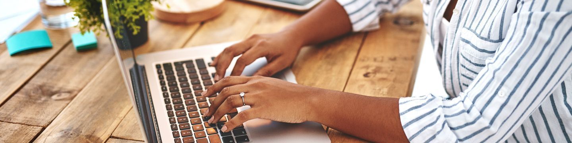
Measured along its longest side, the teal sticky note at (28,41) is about 0.07 metres.
